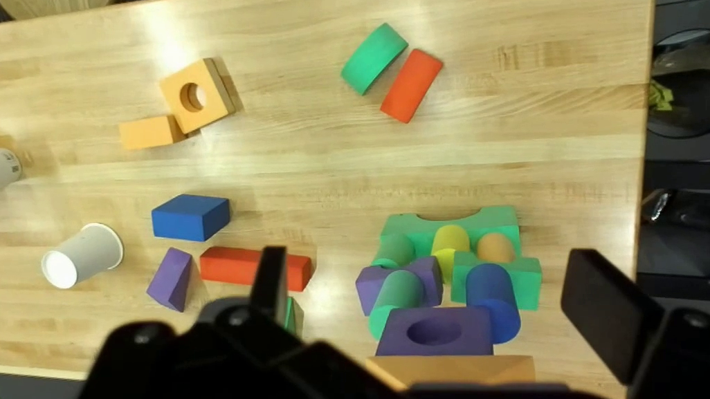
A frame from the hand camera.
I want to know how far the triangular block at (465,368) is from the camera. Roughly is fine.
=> about 12 in
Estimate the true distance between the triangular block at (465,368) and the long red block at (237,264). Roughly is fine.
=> about 17 in
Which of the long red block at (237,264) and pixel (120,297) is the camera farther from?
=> pixel (120,297)
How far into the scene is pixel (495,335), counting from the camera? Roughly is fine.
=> about 15 in
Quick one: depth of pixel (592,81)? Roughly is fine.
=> about 22 in
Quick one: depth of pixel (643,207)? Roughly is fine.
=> about 42 in
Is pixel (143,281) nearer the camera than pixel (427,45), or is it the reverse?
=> pixel (427,45)
